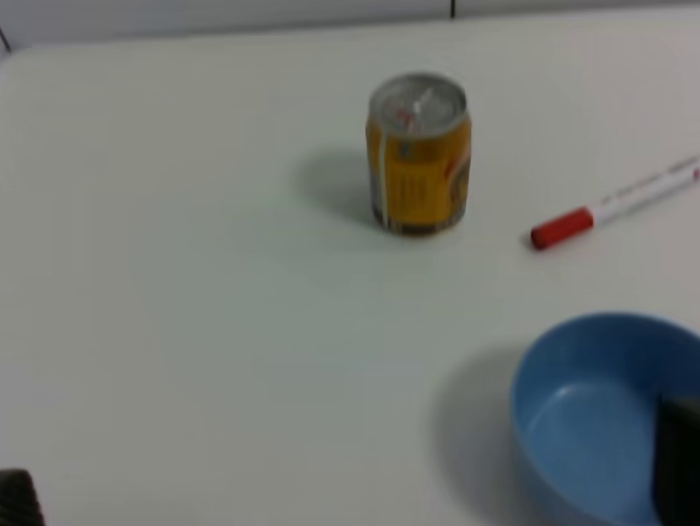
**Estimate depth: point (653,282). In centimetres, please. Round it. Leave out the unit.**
48

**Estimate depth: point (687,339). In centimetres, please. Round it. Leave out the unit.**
39

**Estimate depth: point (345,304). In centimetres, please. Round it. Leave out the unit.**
48

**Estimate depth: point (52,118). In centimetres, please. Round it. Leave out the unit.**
62

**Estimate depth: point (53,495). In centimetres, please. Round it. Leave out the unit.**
40

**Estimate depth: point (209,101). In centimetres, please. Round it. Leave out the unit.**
63

